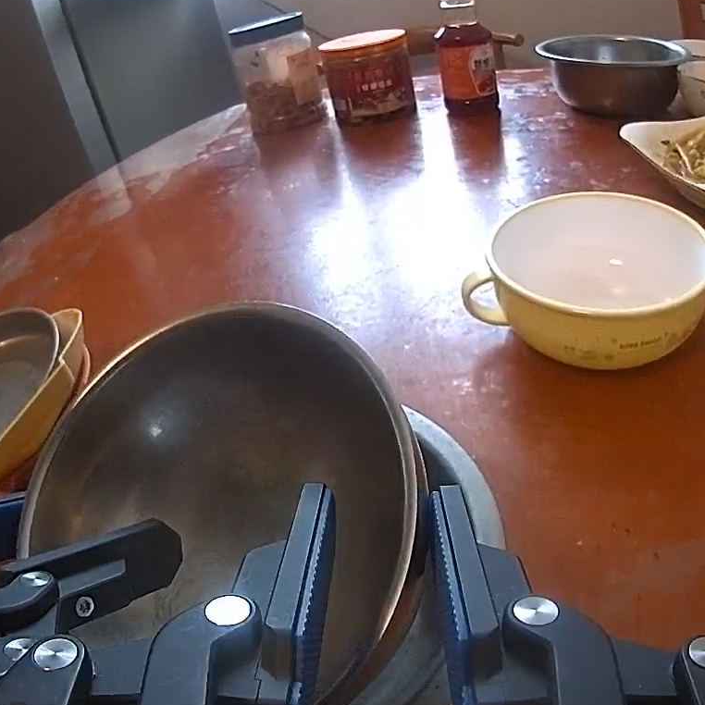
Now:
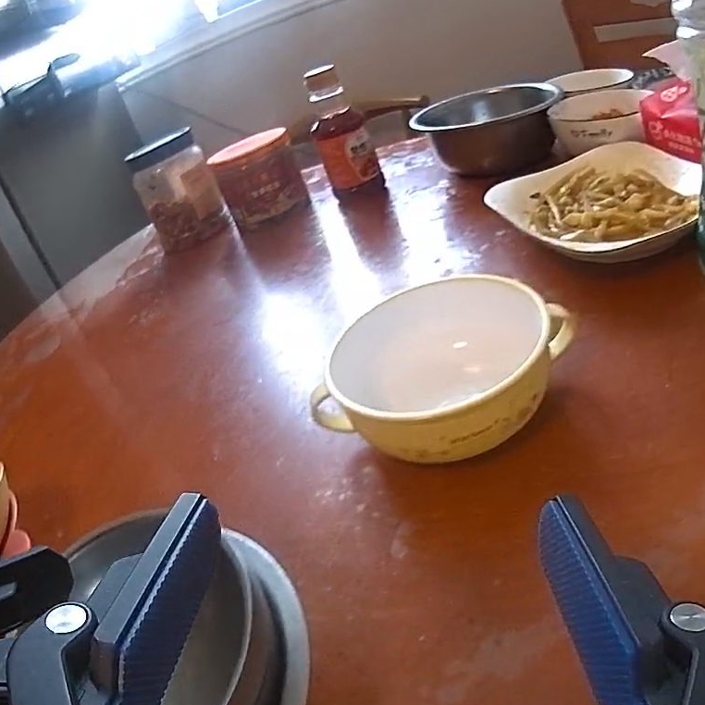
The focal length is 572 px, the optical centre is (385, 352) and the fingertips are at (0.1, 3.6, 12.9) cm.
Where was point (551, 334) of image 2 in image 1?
out of view
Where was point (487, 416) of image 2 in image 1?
[659, 327]
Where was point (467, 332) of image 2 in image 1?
[626, 249]
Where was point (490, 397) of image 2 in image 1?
[666, 308]
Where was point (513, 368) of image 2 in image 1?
[686, 287]
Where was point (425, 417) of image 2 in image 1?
[601, 315]
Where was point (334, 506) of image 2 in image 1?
[475, 398]
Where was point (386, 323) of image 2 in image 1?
[547, 222]
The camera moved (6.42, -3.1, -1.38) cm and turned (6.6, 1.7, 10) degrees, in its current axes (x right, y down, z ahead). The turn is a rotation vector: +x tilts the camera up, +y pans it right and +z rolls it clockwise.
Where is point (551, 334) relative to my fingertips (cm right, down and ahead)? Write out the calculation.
Same point in image 1: out of view, so can't triangulate
Depth by eye ≈ 25.9 cm
Right of the camera ≈ 7.8 cm
Down from the camera ≈ -0.9 cm
From the fingertips = (right, down, depth) - fingertips = (7.8, -0.9, 25.9) - (0.1, 3.6, 12.9) = (7.7, -4.5, 13.0) cm
Would the fingertips close on that exact spot? no
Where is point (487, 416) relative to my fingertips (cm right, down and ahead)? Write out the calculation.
Same point in image 1: (659, 327)
Lens distortion: too large to triangulate
Depth by eye ≈ 23.6 cm
Right of the camera = (x - centre x) · depth / focal length = (487 - 385) · 23.6 / 572 = 4.2 cm
Down from the camera = (y - centre y) · depth / focal length = (416 - 352) · 23.6 / 572 = 2.6 cm
From the fingertips = (right, down, depth) - fingertips = (4.2, 2.6, 23.6) - (0.1, 3.6, 12.9) = (4.1, -1.0, 10.7) cm
Would the fingertips close on that exact spot? no
